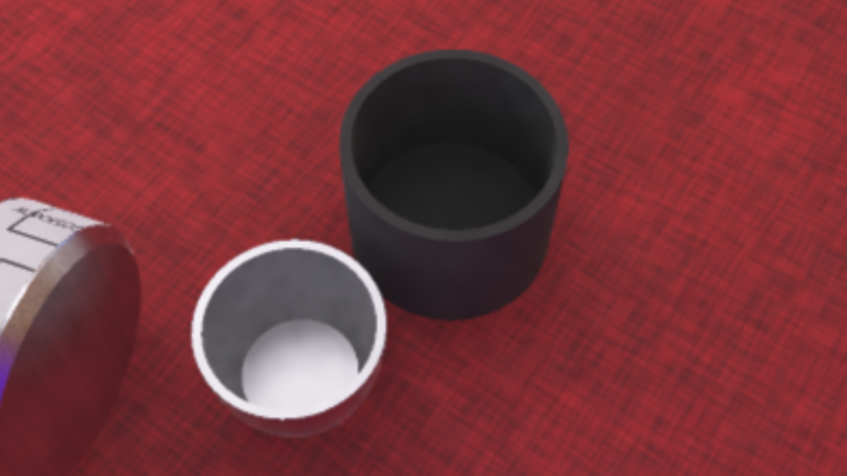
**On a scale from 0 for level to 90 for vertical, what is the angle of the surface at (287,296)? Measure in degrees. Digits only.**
74

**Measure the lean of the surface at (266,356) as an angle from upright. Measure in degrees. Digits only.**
90

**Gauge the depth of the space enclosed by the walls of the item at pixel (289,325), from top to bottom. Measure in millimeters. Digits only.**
36

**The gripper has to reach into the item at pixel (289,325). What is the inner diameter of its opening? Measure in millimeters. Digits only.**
51

